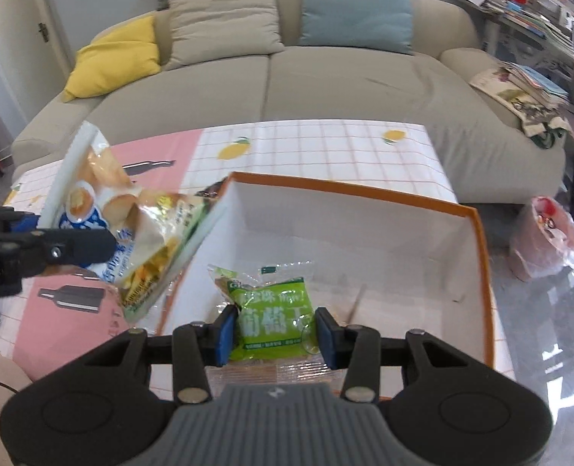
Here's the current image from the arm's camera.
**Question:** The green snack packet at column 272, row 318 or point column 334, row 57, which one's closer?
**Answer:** The green snack packet at column 272, row 318.

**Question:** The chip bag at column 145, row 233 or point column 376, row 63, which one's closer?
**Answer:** The chip bag at column 145, row 233.

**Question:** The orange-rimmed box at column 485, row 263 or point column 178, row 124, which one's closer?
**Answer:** The orange-rimmed box at column 485, row 263.

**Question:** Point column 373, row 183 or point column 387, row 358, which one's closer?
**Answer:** Point column 387, row 358.

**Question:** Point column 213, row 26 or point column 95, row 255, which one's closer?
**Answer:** Point column 95, row 255.

